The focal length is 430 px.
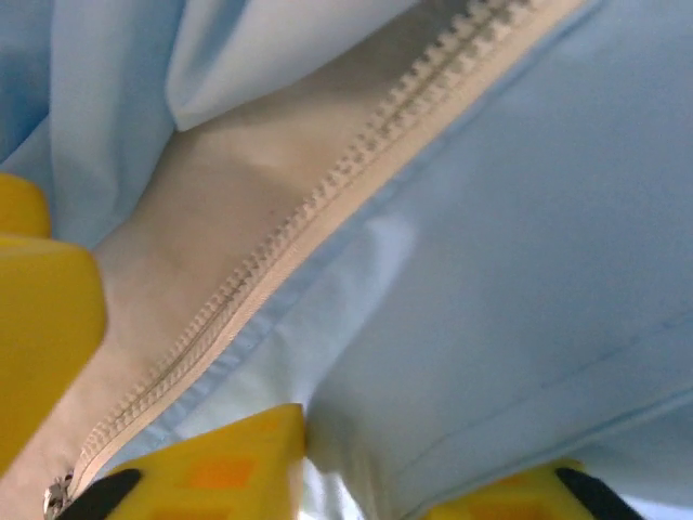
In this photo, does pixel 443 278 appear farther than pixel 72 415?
No

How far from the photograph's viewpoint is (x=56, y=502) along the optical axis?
16.6cm

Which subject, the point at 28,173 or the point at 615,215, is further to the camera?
the point at 28,173

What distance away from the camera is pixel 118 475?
0.065m

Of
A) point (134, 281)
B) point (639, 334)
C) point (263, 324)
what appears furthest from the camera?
point (134, 281)

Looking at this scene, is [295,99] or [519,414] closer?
[519,414]

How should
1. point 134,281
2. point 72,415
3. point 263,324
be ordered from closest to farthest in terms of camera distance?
point 263,324 → point 134,281 → point 72,415

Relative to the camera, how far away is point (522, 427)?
0.067m

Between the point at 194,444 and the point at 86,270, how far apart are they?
35 mm

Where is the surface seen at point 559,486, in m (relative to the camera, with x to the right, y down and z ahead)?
(0.032, 0.033, 0.063)

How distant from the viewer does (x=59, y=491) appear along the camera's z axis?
6.50 inches

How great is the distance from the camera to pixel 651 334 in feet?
0.201

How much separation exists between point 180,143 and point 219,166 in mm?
15

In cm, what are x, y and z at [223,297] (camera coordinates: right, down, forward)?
(-3.5, 0.9, 12.0)

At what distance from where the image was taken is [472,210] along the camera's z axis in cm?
7.5

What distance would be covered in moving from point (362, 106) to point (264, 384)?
7.2 centimetres

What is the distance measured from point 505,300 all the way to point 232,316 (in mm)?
70

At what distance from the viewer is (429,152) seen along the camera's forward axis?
79 millimetres

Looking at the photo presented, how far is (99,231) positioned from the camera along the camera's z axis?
0.129 meters

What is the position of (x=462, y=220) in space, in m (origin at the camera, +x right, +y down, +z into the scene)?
(0.021, -0.008, 0.075)

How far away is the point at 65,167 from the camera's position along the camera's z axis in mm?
107

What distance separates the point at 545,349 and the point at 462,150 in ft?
0.121

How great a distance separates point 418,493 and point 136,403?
107 mm
